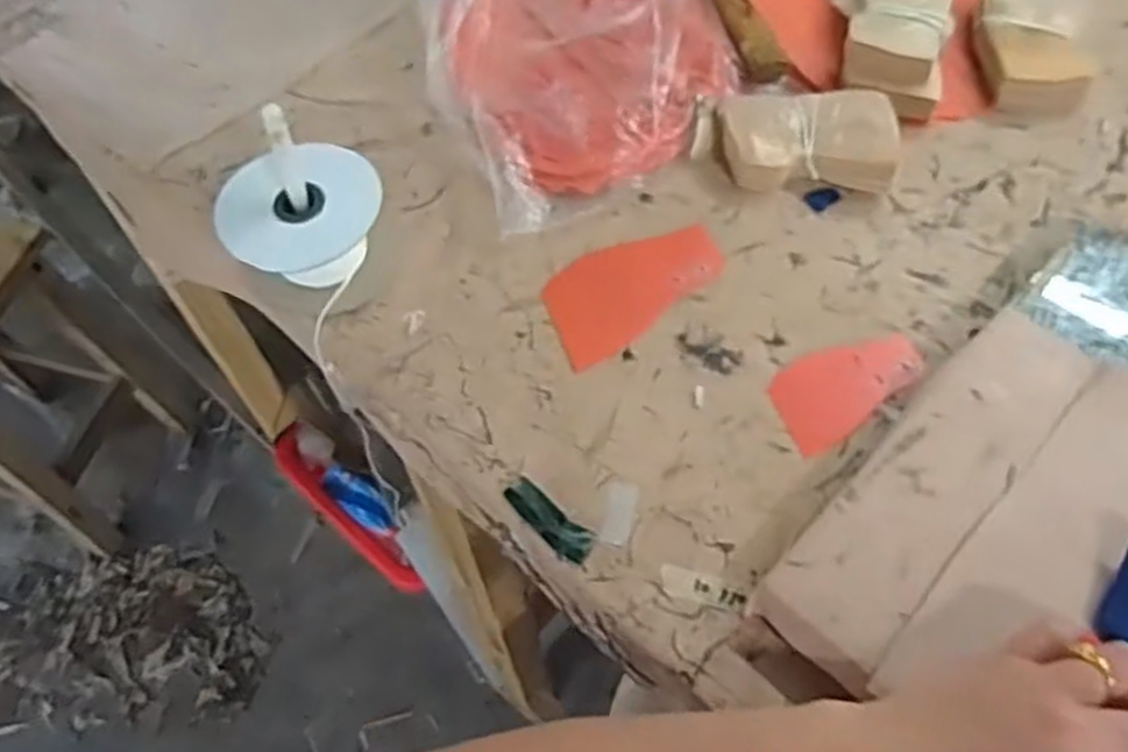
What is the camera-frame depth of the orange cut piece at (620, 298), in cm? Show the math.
Edges: (553, 328), (716, 246)
Actual span across the view ≈ 10.9 cm
Span in the image = sqrt((716 - 553)^2 + (328 - 246)^2) = 182 px
Focal length ≈ 900 px
Depth = focal length * actual span / span in the image = 900 * 10.9 / 182 = 53.9 cm
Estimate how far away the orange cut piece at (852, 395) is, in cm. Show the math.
Edges: (782, 425), (911, 341)
Actual span across the view ≈ 8.4 cm
Span in the image = sqrt((911 - 782)^2 + (425 - 341)^2) = 154 px
Depth = focal length * actual span / span in the image = 900 * 8.4 / 154 = 49.1 cm
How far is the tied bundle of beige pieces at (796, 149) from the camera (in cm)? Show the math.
Edges: (717, 144), (902, 144)
Actual span across the view ≈ 11.7 cm
Span in the image = 902 - 717 = 185 px
Depth = focal length * actual span / span in the image = 900 * 11.7 / 185 = 56.9 cm
